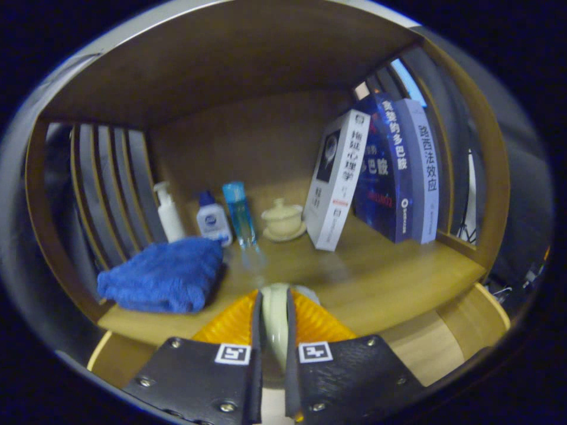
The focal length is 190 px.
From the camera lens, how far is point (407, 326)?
11.9 centimetres

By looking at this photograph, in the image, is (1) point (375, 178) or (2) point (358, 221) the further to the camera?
(2) point (358, 221)

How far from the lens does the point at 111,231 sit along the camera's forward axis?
0.758 ft

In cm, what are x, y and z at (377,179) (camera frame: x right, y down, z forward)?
(16.0, -6.5, 29.8)

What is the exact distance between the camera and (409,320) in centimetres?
12.5

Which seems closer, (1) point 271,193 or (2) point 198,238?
(2) point 198,238

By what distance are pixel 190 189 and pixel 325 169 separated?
1.045ft

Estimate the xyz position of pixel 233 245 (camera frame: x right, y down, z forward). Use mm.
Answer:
(-107, 80, 397)

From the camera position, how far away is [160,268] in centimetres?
19.4

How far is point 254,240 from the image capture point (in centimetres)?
39.0

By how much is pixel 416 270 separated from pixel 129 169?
550 millimetres

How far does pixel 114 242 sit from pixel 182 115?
36.3 centimetres

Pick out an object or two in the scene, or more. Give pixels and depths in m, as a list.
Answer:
- white pump bottle (169, 212): 0.364 m
- wooden shelf (395, 277): 0.197 m
- small bottle (212, 222): 0.381 m
- blue bottle (240, 214): 0.365 m
- folded blue towel (162, 276): 0.177 m
- lidded cup (283, 220): 0.346 m

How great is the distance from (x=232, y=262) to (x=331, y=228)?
17.9 centimetres

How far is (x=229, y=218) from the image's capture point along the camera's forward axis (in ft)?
1.42

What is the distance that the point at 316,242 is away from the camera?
308mm

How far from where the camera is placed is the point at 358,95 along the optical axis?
1.185 ft

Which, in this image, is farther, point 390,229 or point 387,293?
point 390,229
